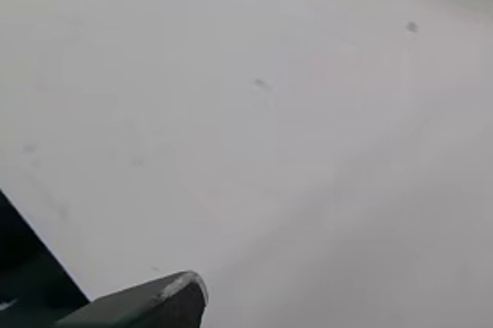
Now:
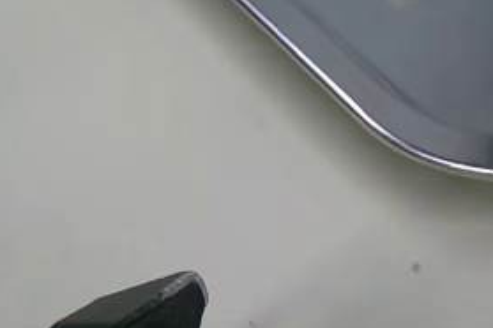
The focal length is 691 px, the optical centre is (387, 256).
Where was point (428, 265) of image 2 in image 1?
[425, 31]
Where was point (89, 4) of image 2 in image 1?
out of view
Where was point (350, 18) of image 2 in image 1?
out of view
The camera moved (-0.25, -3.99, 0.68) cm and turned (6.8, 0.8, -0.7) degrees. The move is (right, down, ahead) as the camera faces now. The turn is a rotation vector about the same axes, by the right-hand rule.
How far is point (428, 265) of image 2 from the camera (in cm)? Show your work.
In image 1: (425, 31)
Lens distortion: small
Corrected for the turn = (425, 31) rotated by (-6.8, -0.8, 0.7) degrees = (416, 119)
Shift in y = 119 - 265 = -146 px
Pixels from centre = 119 - 256 = -137 px
Depth = (focal length * move down - pixels from centre * move ahead) / shift = (691 * (-3.99) - (-137) * 0.68) / (-146) = (-2757.09 - (-93.16)) / (-146) = -2663.93 / (-146) = 18.2 cm
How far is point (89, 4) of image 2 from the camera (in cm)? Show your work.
In image 1: out of view, so can't triangulate
Depth by eye ~ 21.8 cm
